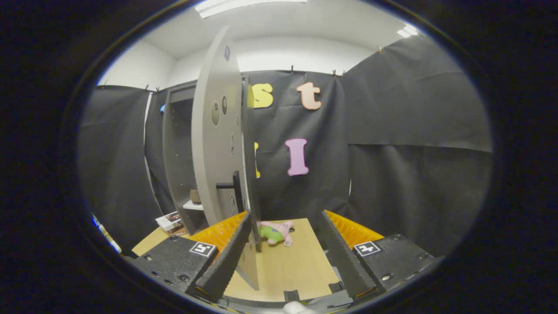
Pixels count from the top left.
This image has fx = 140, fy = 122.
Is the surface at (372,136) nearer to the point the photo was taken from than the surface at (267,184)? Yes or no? yes
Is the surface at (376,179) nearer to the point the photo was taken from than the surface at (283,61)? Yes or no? yes
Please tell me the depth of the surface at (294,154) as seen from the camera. 105.3 cm
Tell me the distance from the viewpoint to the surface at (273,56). 100.7 cm
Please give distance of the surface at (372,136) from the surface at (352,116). 28.3 cm
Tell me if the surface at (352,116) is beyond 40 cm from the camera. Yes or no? yes
